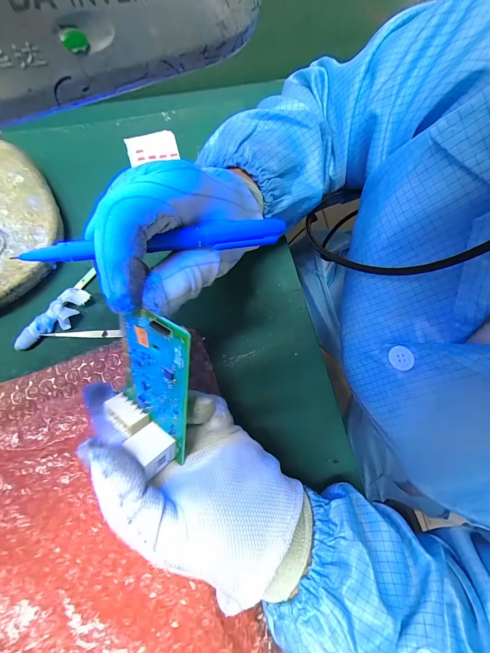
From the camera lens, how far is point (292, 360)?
0.927 feet

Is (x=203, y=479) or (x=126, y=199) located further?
(x=203, y=479)

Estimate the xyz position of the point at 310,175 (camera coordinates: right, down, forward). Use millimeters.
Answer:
(59, -136, 255)

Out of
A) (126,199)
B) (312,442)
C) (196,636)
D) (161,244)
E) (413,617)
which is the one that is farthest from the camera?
(312,442)

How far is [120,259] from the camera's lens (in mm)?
129

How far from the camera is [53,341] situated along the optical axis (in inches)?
10.84

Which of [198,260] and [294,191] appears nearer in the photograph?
[198,260]

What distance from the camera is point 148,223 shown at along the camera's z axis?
0.128 metres

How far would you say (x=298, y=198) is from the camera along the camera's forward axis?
239 millimetres

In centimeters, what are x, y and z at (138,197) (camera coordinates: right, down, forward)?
(-4.6, -5.7, 12.6)

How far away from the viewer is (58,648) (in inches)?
7.89

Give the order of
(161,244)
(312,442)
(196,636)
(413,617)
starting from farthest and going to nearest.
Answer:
(312,442) > (196,636) > (413,617) > (161,244)

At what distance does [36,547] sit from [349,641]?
218 mm

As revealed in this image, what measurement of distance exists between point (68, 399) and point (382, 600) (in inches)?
9.64

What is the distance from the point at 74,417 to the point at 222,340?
0.449ft

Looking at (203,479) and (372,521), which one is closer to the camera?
(203,479)

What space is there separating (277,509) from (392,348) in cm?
14.8

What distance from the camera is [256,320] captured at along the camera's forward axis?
29.2 cm

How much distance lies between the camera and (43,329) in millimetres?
271

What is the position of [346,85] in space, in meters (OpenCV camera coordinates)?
(0.090, -0.215, 0.253)

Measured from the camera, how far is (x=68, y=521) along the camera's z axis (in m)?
0.218

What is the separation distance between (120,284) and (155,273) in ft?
0.057

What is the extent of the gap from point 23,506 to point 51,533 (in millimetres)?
29
